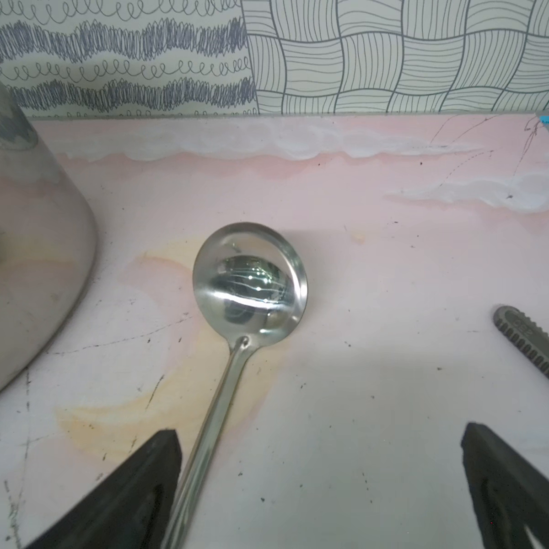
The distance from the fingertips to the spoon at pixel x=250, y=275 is 4.1 inches.
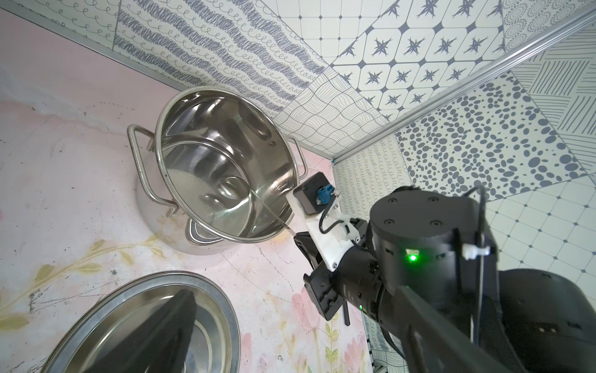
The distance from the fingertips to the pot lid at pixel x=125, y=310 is 14.0 inches.
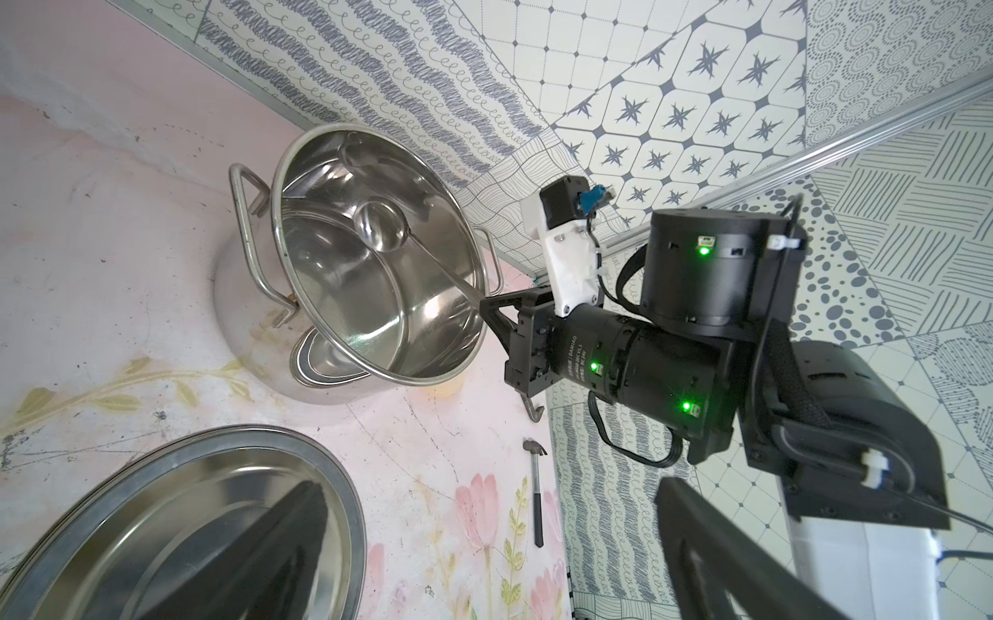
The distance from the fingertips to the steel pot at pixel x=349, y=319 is 16.8 inches.
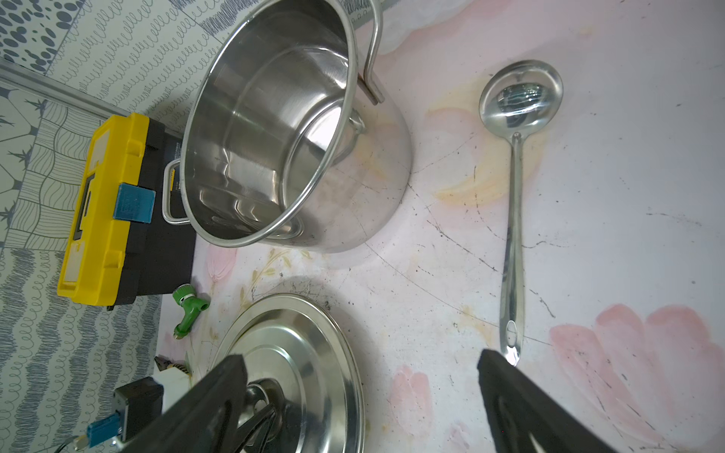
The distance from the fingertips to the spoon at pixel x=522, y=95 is 11.1 inches.
